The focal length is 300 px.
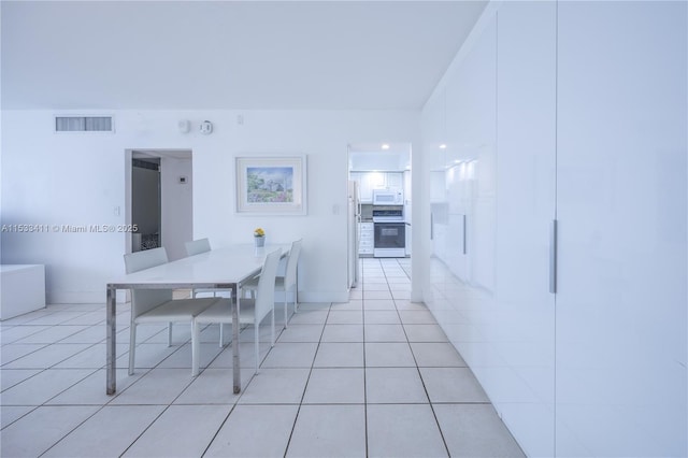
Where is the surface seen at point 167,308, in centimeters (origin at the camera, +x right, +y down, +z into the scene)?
(-135, 60, 232)

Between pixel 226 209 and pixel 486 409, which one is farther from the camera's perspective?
pixel 226 209

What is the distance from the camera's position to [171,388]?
2.07 m

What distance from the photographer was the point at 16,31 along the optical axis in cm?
224

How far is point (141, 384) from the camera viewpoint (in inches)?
83.7

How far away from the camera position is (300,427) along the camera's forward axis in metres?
1.68

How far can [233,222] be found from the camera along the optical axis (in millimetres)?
4043

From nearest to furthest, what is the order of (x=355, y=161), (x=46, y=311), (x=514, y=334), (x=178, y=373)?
(x=514, y=334) < (x=178, y=373) < (x=46, y=311) < (x=355, y=161)

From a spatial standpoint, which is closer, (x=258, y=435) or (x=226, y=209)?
(x=258, y=435)

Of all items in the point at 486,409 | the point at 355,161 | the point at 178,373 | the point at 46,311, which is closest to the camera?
the point at 486,409

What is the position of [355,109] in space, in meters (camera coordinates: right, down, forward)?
(0.15, -1.55, 3.94)

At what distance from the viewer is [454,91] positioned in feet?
8.23

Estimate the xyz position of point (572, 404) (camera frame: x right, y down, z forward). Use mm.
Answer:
(828, 637, 1103)

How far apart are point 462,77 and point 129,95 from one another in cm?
356

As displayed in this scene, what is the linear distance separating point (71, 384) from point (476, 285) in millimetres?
2881

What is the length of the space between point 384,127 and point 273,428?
3479mm

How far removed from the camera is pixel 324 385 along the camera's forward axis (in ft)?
6.82

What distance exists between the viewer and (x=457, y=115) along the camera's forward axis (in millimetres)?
2418

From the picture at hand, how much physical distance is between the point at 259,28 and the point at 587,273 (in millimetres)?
2422

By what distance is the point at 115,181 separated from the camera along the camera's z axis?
4.07 metres

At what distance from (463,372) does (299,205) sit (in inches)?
105

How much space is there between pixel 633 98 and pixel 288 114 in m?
3.66

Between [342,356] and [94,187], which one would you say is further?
[94,187]
